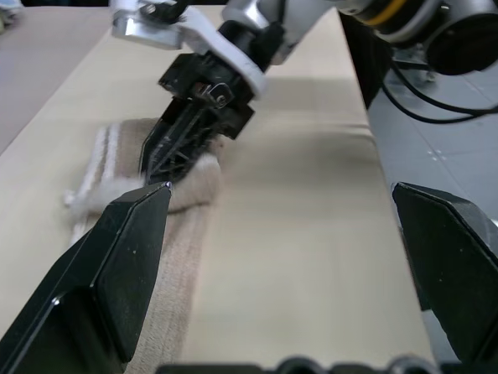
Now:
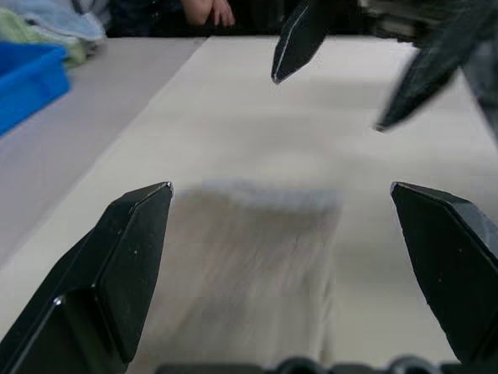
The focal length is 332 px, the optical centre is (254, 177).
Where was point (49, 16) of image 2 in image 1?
out of view
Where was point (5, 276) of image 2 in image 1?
out of view
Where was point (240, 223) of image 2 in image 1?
hidden
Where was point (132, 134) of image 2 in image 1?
[63, 96]
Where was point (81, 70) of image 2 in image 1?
[1, 39]
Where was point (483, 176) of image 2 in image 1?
[344, 108]
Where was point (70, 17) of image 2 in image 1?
out of view
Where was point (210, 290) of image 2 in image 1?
hidden
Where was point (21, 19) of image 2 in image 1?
out of view
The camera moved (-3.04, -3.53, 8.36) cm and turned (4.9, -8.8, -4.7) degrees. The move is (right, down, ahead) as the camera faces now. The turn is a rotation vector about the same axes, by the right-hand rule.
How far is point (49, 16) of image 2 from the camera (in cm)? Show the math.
Same point in image 1: out of view, so can't triangulate
Estimated depth ~ 53.5 cm
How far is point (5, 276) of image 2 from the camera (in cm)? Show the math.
Same point in image 1: out of view, so can't triangulate
Estimated depth ~ 24.5 cm
